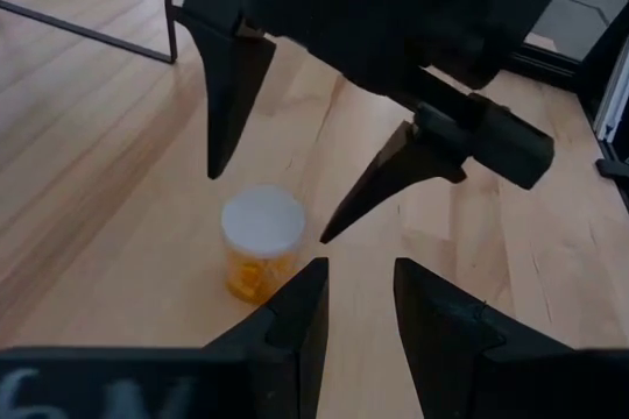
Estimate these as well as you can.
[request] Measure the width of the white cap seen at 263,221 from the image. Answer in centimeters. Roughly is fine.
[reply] I'd put it at 4 cm.
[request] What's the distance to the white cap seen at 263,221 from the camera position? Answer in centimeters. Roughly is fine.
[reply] 20 cm or so.
